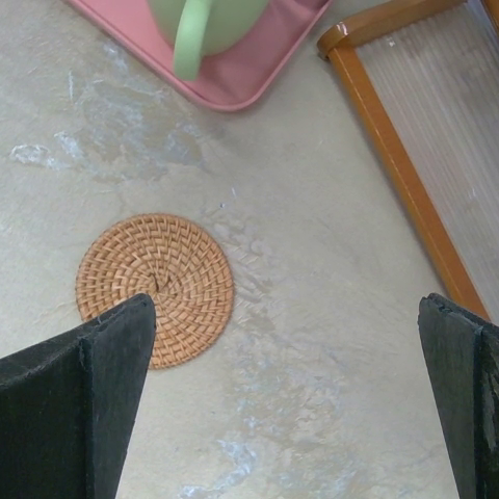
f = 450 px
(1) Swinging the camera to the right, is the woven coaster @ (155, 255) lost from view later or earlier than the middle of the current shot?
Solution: earlier
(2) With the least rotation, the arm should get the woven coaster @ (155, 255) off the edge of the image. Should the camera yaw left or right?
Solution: right
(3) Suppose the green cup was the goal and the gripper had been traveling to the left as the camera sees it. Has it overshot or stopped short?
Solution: stopped short
